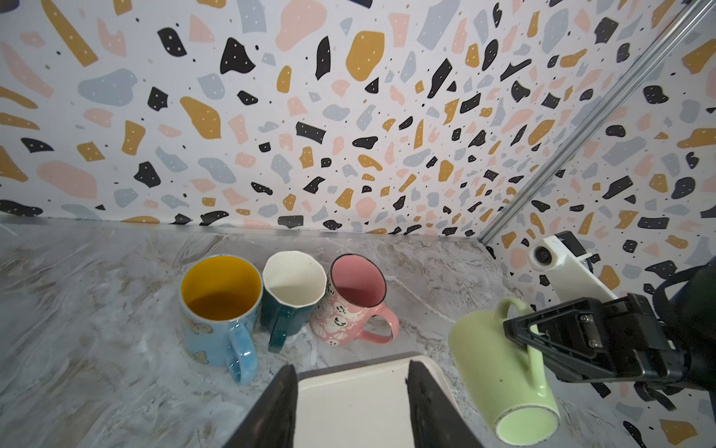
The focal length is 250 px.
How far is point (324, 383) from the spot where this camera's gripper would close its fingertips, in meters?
0.304

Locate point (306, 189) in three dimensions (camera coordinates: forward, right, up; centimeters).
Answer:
(51.4, -9.6, 8.7)

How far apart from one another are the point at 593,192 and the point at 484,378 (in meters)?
0.669

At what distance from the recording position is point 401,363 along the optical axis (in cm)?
42.1

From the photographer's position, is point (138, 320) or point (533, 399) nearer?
point (533, 399)

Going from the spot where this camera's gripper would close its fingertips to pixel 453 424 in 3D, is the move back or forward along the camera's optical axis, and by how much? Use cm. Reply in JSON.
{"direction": "back", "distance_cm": 3.1}

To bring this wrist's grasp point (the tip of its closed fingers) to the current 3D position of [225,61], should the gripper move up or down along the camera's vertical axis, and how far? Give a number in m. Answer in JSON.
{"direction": "up", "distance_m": 0.263}

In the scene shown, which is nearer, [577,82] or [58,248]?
[58,248]

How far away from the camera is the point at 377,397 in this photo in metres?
0.376

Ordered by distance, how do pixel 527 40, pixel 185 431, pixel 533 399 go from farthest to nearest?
pixel 527 40 > pixel 185 431 > pixel 533 399

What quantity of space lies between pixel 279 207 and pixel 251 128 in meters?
0.162

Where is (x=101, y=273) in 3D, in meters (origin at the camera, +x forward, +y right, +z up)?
(0.348, -0.351, -0.049)

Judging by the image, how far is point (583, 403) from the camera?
0.527 m

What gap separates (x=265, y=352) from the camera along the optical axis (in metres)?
0.360

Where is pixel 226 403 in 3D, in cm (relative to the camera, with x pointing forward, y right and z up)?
(30.7, -15.5, -19.2)

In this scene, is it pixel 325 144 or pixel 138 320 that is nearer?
pixel 138 320

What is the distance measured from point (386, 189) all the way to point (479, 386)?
1.364ft

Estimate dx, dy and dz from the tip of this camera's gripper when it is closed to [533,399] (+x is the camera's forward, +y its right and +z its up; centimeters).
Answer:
(12.8, 16.1, -8.5)

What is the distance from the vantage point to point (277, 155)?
0.442 meters

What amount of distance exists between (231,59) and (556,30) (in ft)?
1.815

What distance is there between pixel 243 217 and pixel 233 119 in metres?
0.187

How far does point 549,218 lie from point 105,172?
0.995 meters

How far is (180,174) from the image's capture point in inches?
16.11

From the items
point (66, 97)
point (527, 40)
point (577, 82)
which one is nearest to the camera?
point (66, 97)

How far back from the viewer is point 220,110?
365mm

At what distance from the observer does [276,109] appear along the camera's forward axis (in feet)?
1.276

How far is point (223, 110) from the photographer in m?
0.367
